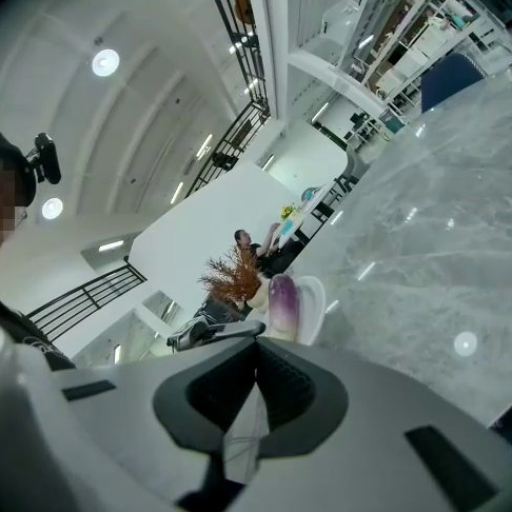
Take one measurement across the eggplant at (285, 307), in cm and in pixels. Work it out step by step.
Real size ≈ 4.1 cm
Edge pixels: (268, 307), (298, 307)
Size in pixels = 298 − 268 = 30 px
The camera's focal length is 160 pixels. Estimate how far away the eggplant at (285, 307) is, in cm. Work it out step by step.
Distance from the camera = focal length × real size ÷ size in pixels = 160 × 4.1 ÷ 30 = 21.9 cm
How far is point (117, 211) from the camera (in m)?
4.906
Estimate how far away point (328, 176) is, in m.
4.802
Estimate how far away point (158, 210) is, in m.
7.005
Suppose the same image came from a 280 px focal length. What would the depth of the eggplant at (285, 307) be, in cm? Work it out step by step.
Distance from the camera = focal length × real size ÷ size in pixels = 280 × 4.1 ÷ 30 = 38.3 cm
